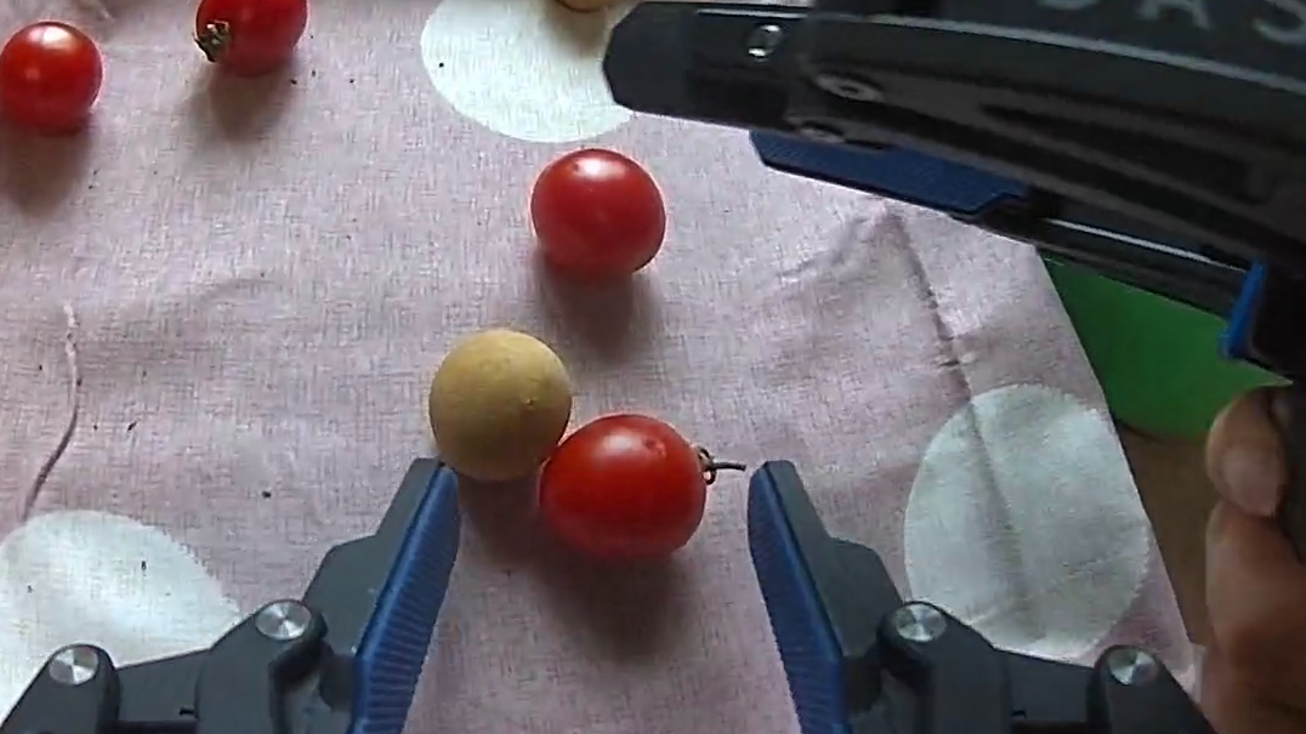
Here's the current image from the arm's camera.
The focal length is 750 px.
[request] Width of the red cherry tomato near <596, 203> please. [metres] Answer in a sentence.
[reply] To fit around the red cherry tomato near <596, 203>, the fingers should spread 0.029 m.
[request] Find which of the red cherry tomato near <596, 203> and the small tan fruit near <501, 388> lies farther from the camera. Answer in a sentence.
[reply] Between the red cherry tomato near <596, 203> and the small tan fruit near <501, 388>, the one lying at greater depth is the red cherry tomato.
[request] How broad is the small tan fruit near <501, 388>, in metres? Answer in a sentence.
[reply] The span of the small tan fruit near <501, 388> from edge to edge is 0.025 m.
